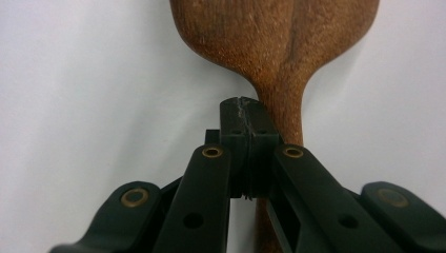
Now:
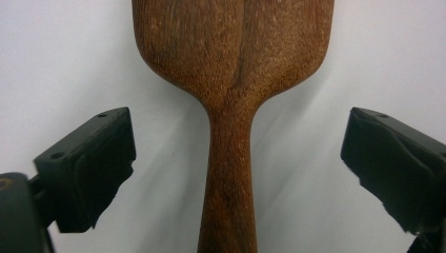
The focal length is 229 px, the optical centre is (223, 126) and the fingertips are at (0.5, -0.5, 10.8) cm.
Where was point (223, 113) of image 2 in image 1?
[276, 90]
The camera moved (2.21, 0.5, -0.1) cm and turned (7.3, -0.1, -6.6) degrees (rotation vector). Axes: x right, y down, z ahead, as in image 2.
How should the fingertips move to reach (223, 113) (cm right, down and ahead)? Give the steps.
In image 1: (276, 90)
Lens distortion: small
Without the rotation = (276, 90) rotated by (-7.3, 0.1, 6.6) degrees = (278, 126)
Shift in x = 278 - 223 = 55 px
Pixels from centre = 278 - 223 = 55 px
Depth = (focal length * move right - pixels from centre * move ahead) / shift = (229 * 2.21 - 55 * (-0.1)) / 55 = (506.09 - (-5.5)) / 55 = 511.59 / 55 = 9.3 cm
Right of the camera = (x - centre x) * depth / focal length = (223 - 223) * 9.3 / 229 = 0.0 cm
Down from the camera = (y - centre y) * depth / focal length = (113 - 126) * 9.3 / 229 = -0.5 cm
Offset = (right, down, depth) - fingertips = (0.0, -0.5, 9.3) - (0.5, -0.5, 10.8) = (-0.5, 0.0, -1.5) cm
Would closing now pinch that exact spot? yes
